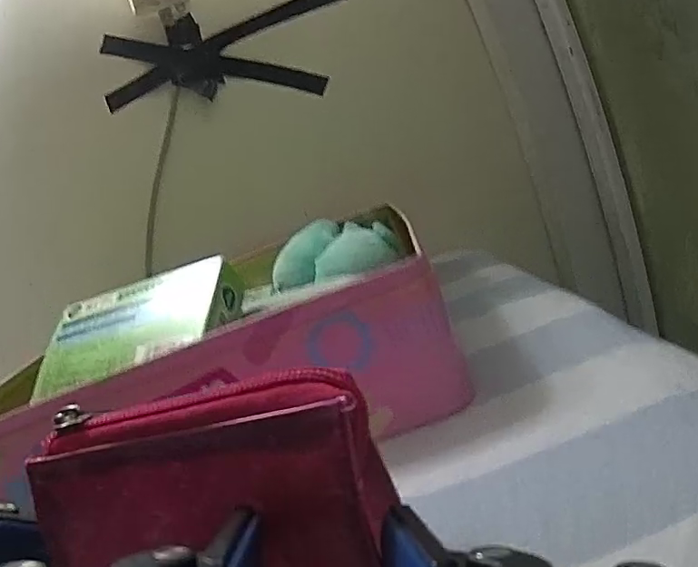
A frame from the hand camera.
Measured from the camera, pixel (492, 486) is 23.5 cm away.
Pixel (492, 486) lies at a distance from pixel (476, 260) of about 35.7 cm.
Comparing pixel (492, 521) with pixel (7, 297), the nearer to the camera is pixel (492, 521).
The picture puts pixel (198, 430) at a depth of 14.6 cm.
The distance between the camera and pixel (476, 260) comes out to 57.5 cm.
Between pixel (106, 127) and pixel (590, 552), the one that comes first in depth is pixel (590, 552).
